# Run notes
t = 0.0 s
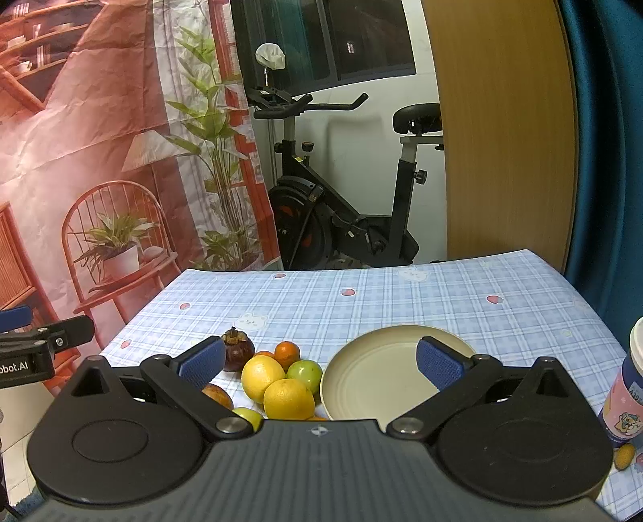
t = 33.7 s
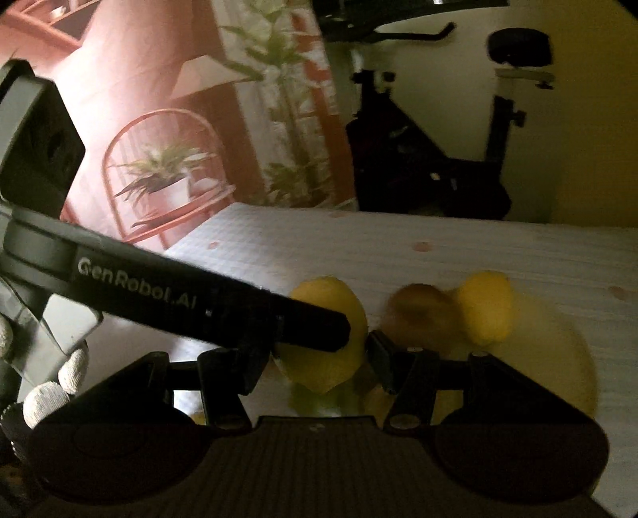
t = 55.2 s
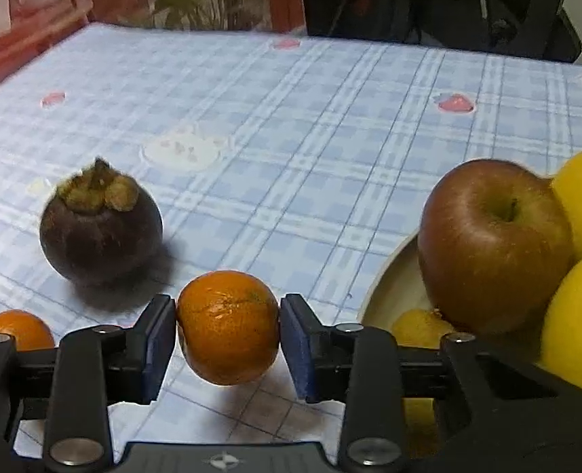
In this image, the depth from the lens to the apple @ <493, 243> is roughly 0.161 m.
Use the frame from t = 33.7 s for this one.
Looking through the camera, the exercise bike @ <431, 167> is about 0.784 m away.
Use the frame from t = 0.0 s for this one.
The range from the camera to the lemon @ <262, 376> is 0.330 m.
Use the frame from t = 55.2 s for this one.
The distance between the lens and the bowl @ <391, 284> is 0.201 m.
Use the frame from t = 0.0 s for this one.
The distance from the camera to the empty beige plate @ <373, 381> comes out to 0.351 m.
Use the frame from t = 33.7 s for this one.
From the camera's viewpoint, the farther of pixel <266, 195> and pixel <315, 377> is pixel <266, 195>.
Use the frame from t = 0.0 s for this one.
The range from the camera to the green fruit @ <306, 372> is 0.344 m.
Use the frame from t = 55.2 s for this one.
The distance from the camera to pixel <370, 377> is 0.082 m.
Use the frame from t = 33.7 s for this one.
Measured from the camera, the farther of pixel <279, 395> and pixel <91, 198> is pixel <91, 198>.
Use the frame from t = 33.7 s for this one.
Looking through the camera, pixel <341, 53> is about 1.211 m away.
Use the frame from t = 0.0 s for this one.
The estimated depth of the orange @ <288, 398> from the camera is 0.288 m.
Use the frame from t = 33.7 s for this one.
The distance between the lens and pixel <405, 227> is 0.417 m.
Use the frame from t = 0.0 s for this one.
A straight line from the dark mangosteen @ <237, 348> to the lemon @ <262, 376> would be 0.080 m long.
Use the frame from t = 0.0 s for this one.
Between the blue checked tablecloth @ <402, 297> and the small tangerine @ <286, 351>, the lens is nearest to the small tangerine.
